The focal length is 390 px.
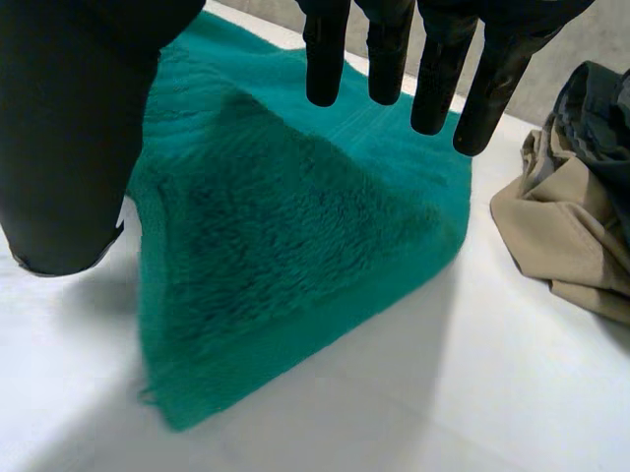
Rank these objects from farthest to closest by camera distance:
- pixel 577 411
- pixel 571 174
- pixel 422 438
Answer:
1. pixel 571 174
2. pixel 577 411
3. pixel 422 438

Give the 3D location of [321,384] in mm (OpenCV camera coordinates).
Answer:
(3, 43, 109)

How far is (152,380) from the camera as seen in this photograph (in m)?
0.096

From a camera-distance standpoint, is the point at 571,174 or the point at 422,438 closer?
the point at 422,438

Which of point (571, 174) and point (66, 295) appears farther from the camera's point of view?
point (571, 174)

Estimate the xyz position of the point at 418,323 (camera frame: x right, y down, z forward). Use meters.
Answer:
(0.039, 0.033, 0.141)

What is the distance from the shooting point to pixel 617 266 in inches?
6.81

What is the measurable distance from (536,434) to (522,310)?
59 mm

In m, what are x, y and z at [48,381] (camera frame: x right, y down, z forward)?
(-0.062, 0.035, 0.090)

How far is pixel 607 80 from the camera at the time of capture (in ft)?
0.864

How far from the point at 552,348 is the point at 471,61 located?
1.619ft

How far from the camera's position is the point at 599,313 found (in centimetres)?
17.3

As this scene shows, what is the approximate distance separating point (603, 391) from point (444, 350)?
0.203ft

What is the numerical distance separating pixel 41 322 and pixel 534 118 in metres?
0.608

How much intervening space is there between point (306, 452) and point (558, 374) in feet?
0.334

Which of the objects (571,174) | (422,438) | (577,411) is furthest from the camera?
(571,174)

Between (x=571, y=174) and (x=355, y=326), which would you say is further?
(x=571, y=174)

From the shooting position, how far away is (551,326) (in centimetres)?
16.0

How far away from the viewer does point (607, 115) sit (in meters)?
0.246

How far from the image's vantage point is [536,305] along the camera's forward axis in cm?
17.0

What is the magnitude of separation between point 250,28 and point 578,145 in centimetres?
43.9

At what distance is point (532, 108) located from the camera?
53.3cm

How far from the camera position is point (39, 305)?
0.105 m
